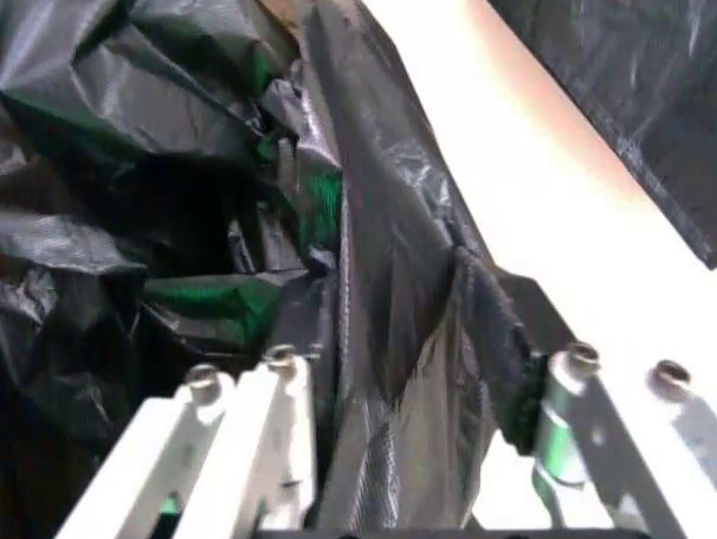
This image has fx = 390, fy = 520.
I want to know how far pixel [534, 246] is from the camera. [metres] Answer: 0.360 m
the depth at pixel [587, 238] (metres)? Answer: 0.331 m
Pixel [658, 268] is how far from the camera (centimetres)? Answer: 30.8 cm
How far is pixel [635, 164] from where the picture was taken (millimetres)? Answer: 264 mm
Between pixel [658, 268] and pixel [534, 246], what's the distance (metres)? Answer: 0.094 m
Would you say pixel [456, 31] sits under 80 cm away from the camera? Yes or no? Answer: yes
